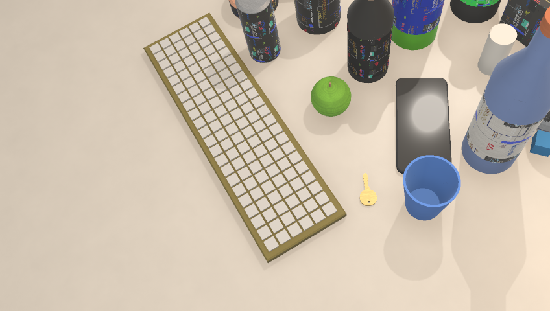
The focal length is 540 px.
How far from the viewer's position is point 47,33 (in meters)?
0.986

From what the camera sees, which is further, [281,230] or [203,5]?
[203,5]

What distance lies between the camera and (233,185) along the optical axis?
79.8 cm

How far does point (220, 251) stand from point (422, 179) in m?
0.301

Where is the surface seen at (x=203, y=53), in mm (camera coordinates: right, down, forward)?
(-118, -170, 903)

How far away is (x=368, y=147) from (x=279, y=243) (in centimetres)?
19.9

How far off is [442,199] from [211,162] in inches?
13.28

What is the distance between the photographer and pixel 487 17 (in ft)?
2.864

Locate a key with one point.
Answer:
(368, 194)

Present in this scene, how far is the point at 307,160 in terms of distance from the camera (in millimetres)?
802

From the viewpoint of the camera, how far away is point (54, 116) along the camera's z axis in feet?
2.979

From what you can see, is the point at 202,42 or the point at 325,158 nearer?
the point at 325,158

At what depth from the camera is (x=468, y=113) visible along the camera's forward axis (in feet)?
2.680

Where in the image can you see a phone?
(421,120)

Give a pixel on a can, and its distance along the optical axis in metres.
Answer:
(259,29), 0.816 metres

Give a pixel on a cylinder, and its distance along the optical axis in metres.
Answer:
[497, 47], 0.776 metres

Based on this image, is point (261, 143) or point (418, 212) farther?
point (261, 143)

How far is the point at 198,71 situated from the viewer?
891 mm

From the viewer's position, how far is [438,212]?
71.3 centimetres

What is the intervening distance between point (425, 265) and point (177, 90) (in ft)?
1.526

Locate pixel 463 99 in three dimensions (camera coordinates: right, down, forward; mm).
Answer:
(287, -86, 827)
